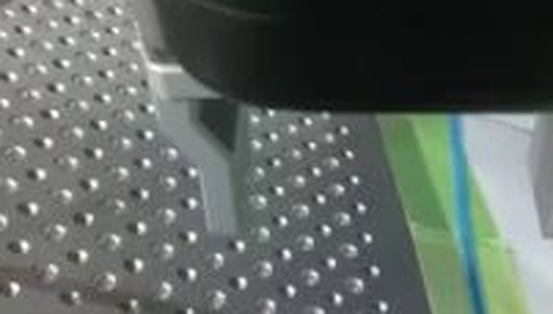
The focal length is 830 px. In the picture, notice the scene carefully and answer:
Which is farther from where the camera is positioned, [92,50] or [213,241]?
[92,50]

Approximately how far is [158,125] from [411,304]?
13.9 cm

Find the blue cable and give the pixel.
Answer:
[471, 268]

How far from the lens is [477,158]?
456mm

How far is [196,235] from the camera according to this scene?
1.101 feet

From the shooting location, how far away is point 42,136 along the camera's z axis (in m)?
0.353

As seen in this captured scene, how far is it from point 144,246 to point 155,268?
1.2 centimetres

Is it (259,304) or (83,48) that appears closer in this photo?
(259,304)

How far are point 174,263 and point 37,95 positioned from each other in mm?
108

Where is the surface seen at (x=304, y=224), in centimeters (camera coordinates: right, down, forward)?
(1.2, 2.9, 36.2)

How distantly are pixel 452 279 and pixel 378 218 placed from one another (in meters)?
0.044

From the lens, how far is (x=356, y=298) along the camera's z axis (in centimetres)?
33.7

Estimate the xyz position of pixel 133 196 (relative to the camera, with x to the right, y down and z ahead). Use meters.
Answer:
(-0.057, 0.016, 0.341)

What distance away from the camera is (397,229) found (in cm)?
38.2

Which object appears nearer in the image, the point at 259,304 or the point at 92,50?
the point at 259,304

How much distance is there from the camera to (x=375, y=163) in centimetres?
41.8

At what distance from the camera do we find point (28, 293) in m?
0.288

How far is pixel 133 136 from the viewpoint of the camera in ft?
1.218
